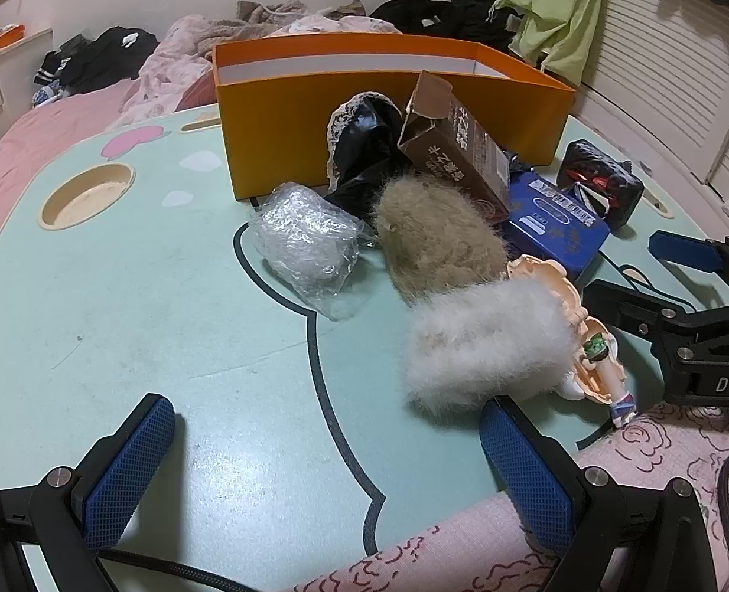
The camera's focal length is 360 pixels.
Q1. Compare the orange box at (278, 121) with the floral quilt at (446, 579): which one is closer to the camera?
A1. floral quilt

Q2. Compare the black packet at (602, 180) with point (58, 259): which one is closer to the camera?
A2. point (58, 259)

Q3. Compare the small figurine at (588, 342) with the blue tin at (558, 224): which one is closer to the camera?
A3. small figurine

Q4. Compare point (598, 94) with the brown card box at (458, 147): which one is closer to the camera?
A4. brown card box at (458, 147)

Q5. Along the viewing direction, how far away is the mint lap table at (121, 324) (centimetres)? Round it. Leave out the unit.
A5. 13

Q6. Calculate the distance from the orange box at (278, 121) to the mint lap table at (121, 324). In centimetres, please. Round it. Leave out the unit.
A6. 12

